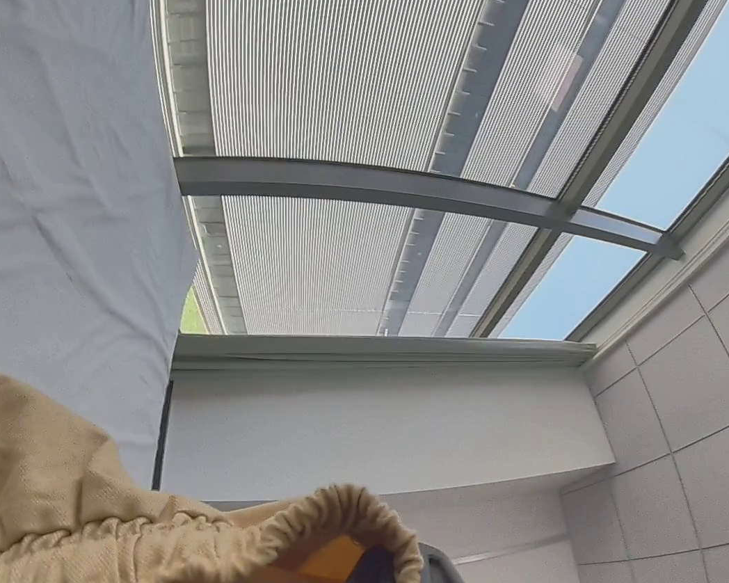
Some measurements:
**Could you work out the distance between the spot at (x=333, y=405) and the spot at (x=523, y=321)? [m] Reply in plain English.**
Close to 1.37 metres.

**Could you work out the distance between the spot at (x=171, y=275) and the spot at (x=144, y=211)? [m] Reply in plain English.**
Close to 0.30 metres.

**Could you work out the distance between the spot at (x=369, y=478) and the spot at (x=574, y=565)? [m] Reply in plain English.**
Close to 1.92 metres.

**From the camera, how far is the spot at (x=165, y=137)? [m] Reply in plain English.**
The camera is 1.08 metres from the spot at (x=165, y=137).

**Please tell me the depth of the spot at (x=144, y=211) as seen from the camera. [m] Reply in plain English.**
Roughly 0.96 metres.

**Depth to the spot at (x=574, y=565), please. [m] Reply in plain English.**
About 1.95 metres.

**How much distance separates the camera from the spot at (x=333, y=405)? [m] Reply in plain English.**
Roughly 1.96 metres from the viewpoint.

